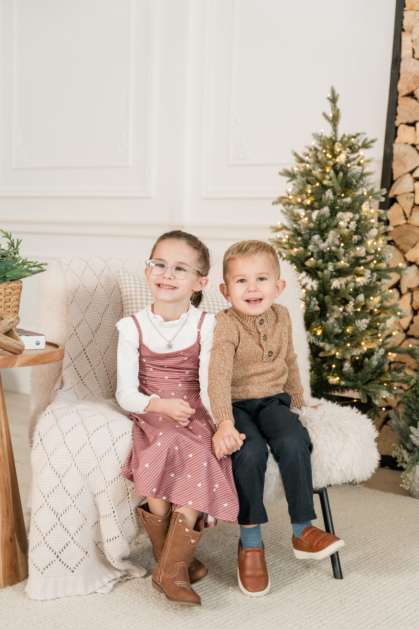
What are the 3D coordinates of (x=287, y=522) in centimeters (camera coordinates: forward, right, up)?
(209, 30, -81)

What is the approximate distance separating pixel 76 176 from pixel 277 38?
1.56 m

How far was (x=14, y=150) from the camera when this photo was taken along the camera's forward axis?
12.8 feet

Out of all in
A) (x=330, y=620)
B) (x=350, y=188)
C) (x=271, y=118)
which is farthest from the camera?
(x=271, y=118)

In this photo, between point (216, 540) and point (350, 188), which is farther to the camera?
point (350, 188)

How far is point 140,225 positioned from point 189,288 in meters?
1.72

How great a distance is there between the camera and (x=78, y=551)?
1.50 m

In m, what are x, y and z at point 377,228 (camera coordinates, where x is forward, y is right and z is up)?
(2.33, 0.73, 0.37)

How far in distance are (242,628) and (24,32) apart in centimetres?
391

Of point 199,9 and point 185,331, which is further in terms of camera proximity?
point 199,9

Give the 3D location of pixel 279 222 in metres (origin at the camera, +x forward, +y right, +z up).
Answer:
(2.58, 0.34, 0.44)

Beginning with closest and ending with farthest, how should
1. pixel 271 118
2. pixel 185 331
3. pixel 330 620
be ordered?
pixel 330 620
pixel 185 331
pixel 271 118

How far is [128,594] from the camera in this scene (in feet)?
5.09

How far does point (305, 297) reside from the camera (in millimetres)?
2381

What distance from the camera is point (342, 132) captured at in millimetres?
2887

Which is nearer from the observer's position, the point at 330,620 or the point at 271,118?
the point at 330,620

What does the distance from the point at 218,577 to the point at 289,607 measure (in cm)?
25

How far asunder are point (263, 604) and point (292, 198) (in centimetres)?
160

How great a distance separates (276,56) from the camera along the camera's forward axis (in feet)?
10.1

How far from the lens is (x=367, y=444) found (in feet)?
5.42

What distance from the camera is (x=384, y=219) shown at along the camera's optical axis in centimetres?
254

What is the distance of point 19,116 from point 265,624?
362cm

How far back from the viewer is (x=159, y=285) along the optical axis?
68.7 inches
